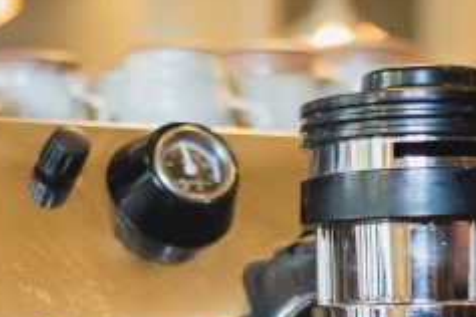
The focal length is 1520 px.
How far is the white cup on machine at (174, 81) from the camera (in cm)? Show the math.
Endpoints: (98, 85), (228, 87)
True span ~ 8.3 cm
Apparent span = sqrt((228 - 98)**2 + (87 - 85)**2) = 130 px
Distance = focal length * true span / apparent span = 1520 * 8.3 / 130 = 97.0 cm
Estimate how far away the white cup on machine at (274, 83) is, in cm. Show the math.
Endpoints: (230, 86), (325, 86)
True span ~ 6.3 cm
Apparent span = 325 - 230 = 95 px
Distance = focal length * true span / apparent span = 1520 * 6.3 / 95 = 100.8 cm
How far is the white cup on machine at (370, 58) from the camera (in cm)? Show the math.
Endpoints: (319, 74), (415, 53)
True span ~ 6.9 cm
Apparent span = sqrt((415 - 319)**2 + (74 - 53)**2) = 98 px
Distance = focal length * true span / apparent span = 1520 * 6.9 / 98 = 107.0 cm
